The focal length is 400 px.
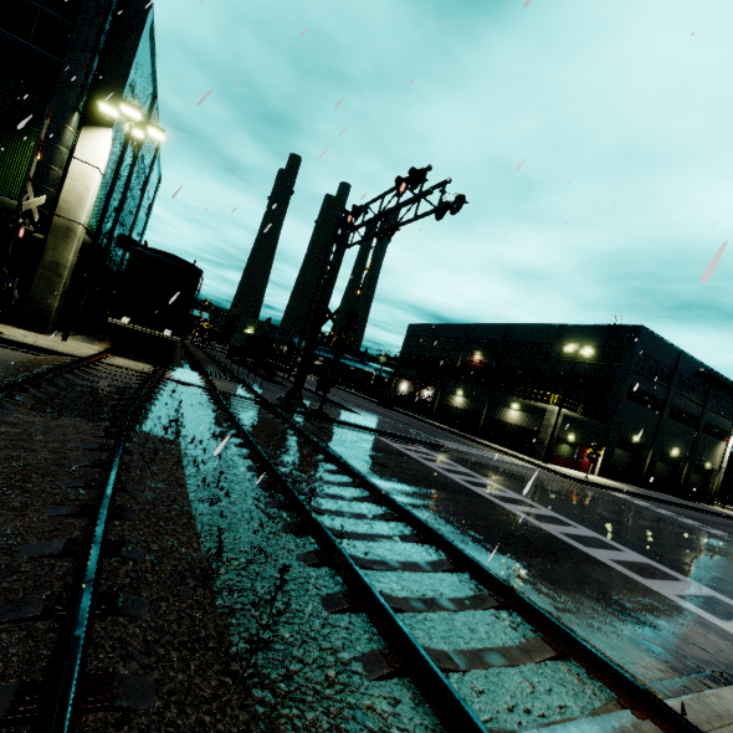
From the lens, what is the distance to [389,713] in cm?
264

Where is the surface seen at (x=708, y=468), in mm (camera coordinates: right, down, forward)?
(41780, 12630, 47627)

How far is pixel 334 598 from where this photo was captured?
3.81m

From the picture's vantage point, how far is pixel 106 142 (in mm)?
17359

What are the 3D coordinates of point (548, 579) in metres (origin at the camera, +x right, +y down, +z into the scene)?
(3.18, 3.73, 6.76)

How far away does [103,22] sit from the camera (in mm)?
16083

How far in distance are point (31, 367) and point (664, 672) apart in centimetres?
1447

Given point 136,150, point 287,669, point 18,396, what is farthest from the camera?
point 136,150

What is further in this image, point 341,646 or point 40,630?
point 341,646

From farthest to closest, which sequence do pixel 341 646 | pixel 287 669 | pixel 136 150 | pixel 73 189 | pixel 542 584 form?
1. pixel 136 150
2. pixel 73 189
3. pixel 542 584
4. pixel 341 646
5. pixel 287 669

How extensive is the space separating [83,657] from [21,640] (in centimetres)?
43

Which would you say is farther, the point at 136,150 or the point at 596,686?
the point at 136,150

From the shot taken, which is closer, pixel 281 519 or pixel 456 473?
pixel 281 519

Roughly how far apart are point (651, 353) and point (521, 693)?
4486 cm

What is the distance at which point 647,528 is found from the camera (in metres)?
16.0

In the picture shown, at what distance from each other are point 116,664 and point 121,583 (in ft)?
2.90

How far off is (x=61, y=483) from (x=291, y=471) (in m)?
4.06

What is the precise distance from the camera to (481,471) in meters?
18.0

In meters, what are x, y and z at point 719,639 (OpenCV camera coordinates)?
(5.87, 4.54, 6.38)

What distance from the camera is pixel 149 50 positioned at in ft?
67.9

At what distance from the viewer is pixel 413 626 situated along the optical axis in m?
3.83

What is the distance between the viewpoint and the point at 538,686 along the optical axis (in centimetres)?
346

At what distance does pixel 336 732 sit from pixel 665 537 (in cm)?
1788
